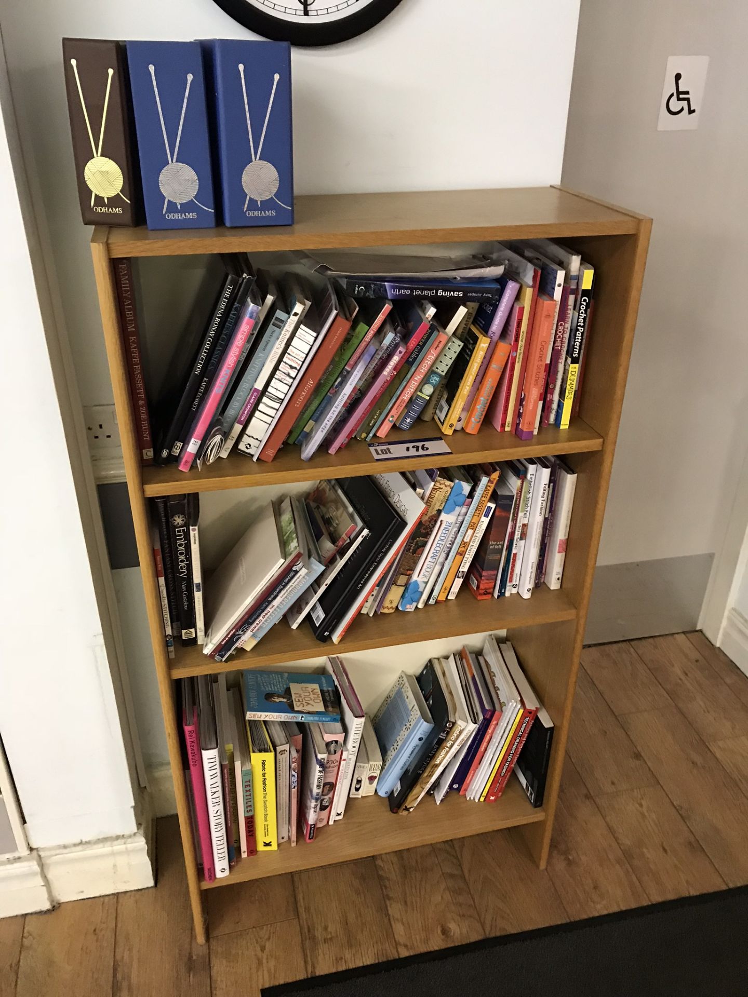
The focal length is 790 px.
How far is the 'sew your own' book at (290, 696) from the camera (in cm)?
163.1
